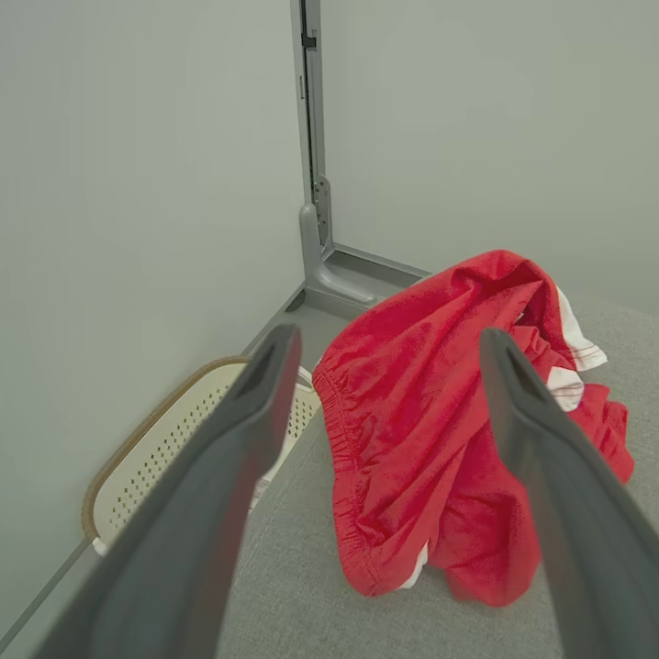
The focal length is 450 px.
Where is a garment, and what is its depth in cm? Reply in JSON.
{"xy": [423, 431], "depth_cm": 25.2}
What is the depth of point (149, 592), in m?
0.053
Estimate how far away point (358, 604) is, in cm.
26.6
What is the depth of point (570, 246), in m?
0.801
